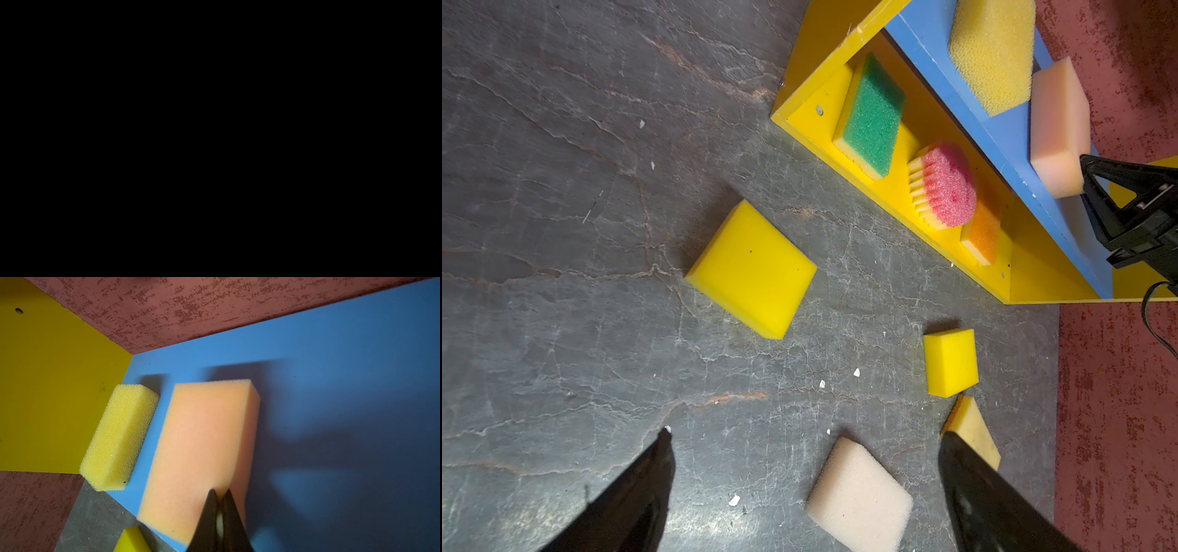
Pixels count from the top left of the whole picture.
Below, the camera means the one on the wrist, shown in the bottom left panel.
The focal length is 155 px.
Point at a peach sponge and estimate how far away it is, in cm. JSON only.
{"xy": [200, 443], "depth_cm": 10.3}
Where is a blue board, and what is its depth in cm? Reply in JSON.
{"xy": [333, 372], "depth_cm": 10.4}
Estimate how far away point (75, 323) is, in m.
0.218
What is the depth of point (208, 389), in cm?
11.7
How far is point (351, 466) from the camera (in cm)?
8.4
